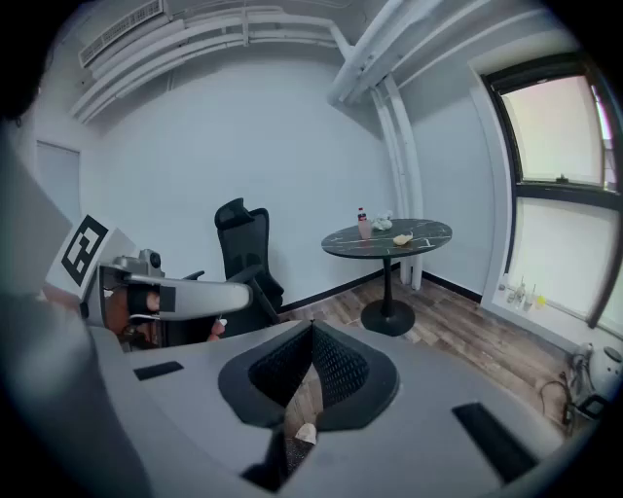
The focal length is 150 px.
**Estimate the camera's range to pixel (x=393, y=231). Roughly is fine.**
about 82cm

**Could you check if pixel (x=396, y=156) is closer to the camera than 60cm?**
no

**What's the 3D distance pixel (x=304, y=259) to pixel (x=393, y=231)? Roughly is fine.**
about 83cm

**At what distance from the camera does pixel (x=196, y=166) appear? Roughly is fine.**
about 95cm

